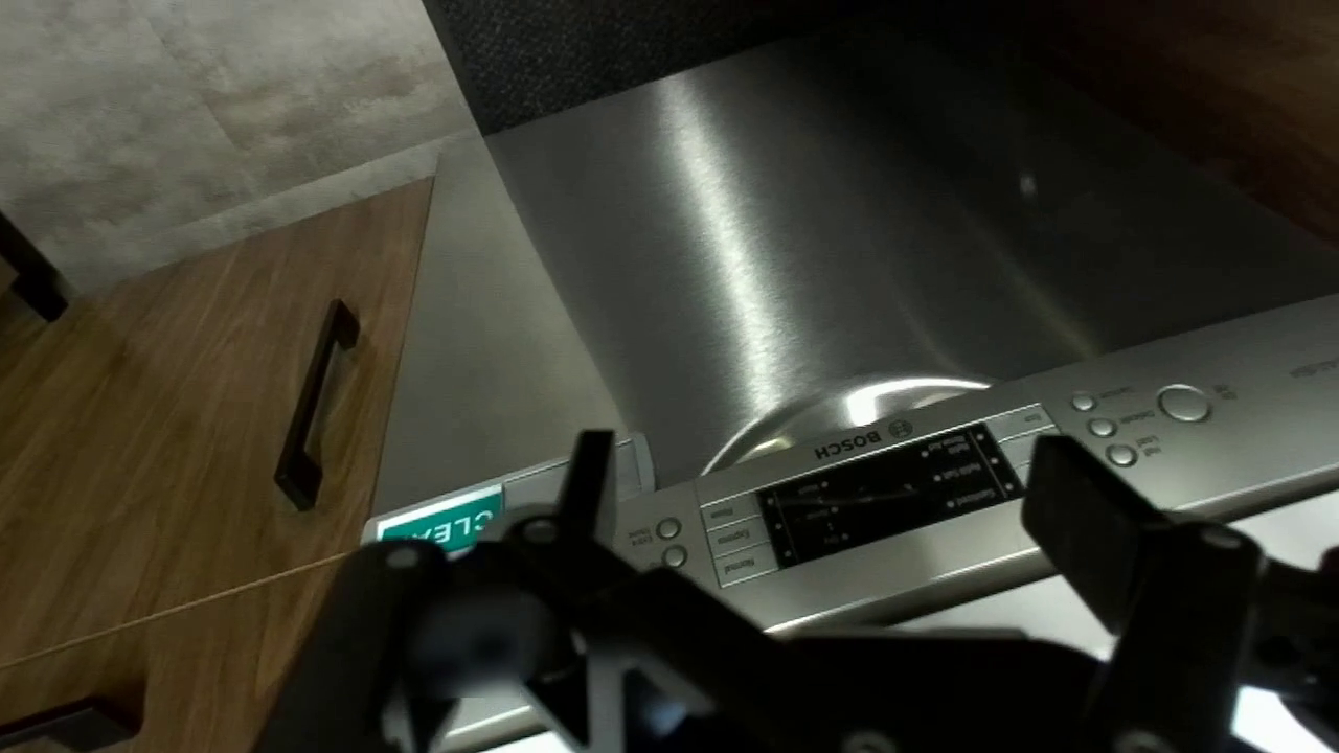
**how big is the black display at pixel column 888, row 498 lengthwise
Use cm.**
That's around 12.0 cm.

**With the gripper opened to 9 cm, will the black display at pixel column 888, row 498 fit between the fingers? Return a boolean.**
True

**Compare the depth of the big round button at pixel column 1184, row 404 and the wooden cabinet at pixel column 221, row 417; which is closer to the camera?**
The big round button is in front.

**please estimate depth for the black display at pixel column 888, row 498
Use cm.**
That's 37.5 cm.

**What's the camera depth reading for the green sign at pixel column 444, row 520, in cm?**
44.8 cm, roughly.

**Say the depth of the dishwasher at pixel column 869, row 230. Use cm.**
The dishwasher at pixel column 869, row 230 sits about 56.1 cm away.

